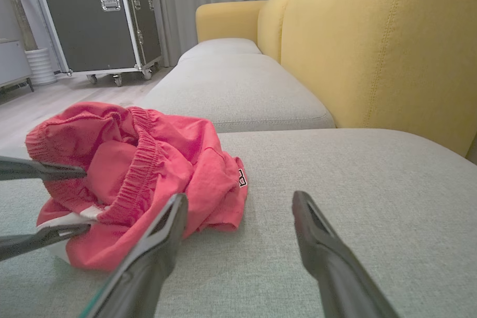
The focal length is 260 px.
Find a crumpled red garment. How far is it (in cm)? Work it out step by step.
Location: (136, 164)
Opposite edges: (46, 202), (220, 145)
Size in the image = sqrt((220 - 46)^2 + (202 - 145)^2) = 183 px
True size: about 15.6 cm
Distance = focal length * true size / size in the image = 260 * 15.6 / 183 = 22.2 cm
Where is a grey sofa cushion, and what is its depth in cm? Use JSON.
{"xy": [372, 206], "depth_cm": 26.4}
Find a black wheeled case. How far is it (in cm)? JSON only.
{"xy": [100, 18], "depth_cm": 220.2}
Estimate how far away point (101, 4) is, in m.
2.146
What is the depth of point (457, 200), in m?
0.273
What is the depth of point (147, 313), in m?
0.072
